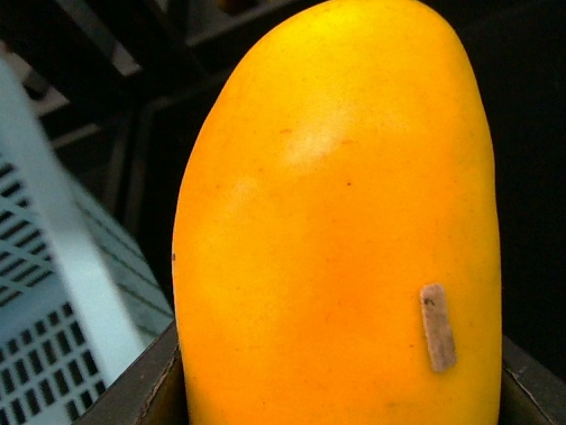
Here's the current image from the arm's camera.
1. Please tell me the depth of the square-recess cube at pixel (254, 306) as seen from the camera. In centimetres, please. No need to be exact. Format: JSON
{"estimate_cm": null}
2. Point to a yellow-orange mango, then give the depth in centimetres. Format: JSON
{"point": [338, 241], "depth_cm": 6}
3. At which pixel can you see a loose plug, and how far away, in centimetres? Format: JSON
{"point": null, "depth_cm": null}
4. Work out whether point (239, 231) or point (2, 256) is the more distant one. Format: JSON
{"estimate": "point (2, 256)"}
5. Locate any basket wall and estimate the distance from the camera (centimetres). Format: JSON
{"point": [1, 208], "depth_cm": 29}
